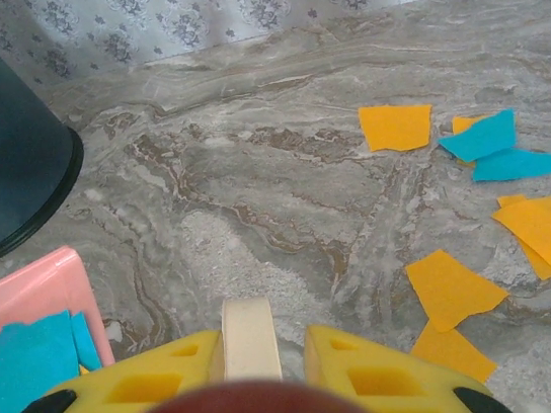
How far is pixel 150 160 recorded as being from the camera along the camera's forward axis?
45.2 cm

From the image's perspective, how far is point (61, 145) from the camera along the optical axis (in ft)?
1.525

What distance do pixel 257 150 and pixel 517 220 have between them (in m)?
0.237

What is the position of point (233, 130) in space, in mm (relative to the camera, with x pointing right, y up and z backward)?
(-47, 86, -440)

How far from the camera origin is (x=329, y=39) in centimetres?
48.8

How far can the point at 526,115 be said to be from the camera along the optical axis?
342mm

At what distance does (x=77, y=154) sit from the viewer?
1.599ft

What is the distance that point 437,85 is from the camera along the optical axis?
1.284 feet

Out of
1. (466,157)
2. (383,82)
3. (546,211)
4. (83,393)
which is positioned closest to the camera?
(83,393)

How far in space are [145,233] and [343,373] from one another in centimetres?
34.8

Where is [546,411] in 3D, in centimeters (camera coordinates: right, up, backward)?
(15.0, -11.4, -22.6)

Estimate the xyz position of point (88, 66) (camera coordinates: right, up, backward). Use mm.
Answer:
(-295, 221, -603)

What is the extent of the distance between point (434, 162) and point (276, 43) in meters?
0.286

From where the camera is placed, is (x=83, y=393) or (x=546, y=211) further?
(x=546, y=211)

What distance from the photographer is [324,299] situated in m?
0.299

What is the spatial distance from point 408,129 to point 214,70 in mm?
278

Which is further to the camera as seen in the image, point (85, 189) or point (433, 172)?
point (85, 189)

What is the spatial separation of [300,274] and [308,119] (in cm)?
17.7

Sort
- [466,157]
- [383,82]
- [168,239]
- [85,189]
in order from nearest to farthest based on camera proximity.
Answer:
[466,157] < [168,239] < [383,82] < [85,189]

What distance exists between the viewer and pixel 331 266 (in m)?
0.312

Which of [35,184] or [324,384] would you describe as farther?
[35,184]

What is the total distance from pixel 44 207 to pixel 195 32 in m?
0.307

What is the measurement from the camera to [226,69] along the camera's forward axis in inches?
20.27
